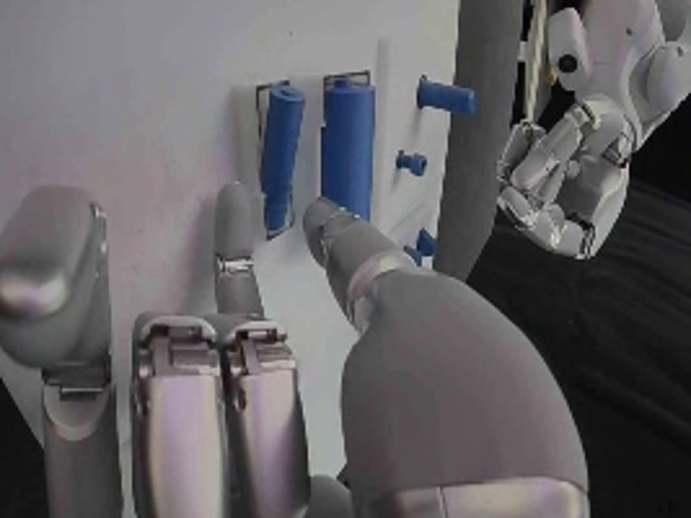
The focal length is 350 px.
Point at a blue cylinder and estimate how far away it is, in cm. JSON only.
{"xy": [348, 135], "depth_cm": 15.3}
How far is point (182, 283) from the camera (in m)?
0.140
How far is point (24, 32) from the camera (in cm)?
6.9
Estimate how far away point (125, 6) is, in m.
0.089
